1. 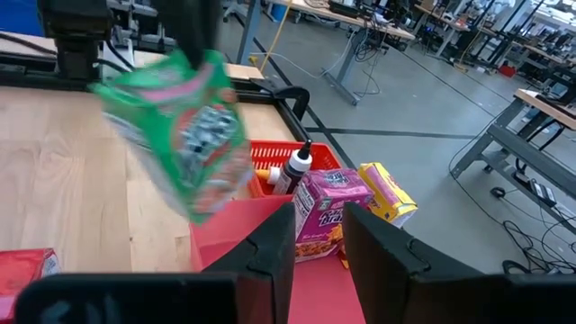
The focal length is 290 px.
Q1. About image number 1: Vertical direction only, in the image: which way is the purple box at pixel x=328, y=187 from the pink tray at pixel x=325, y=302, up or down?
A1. up

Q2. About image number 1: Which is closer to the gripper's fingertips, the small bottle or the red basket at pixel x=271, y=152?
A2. small bottle

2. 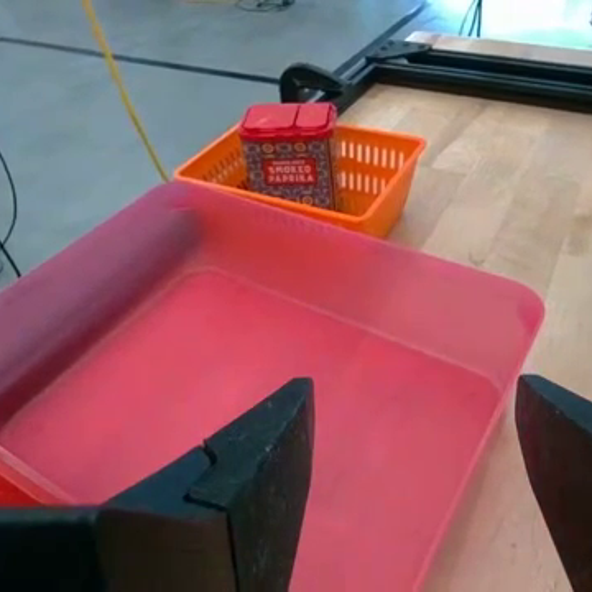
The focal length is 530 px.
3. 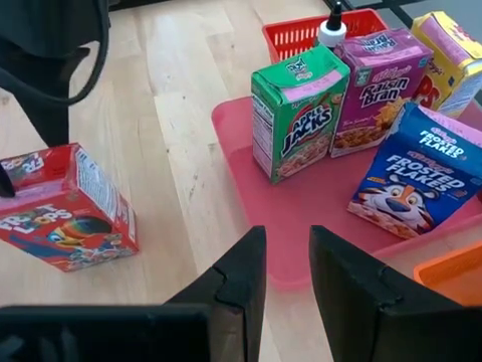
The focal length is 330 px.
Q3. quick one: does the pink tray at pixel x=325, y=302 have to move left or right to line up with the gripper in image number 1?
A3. left

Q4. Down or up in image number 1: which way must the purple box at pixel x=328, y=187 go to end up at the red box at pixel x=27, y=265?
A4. down

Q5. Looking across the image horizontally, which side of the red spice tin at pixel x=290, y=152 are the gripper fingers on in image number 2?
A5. right

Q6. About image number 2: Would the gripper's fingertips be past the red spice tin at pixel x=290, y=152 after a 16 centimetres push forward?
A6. No

